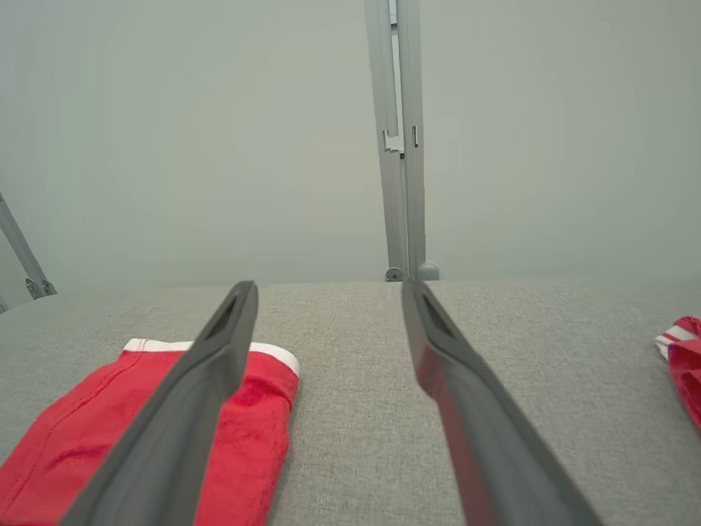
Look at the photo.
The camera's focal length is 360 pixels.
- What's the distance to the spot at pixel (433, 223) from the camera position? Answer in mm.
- 694mm
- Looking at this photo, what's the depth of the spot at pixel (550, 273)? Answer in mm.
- 695mm
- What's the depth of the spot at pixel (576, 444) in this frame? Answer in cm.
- 22.6cm
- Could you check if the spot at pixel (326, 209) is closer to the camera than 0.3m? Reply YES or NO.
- NO
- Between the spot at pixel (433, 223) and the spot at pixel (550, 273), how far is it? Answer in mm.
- 232mm
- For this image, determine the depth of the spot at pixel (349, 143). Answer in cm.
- 64.5cm
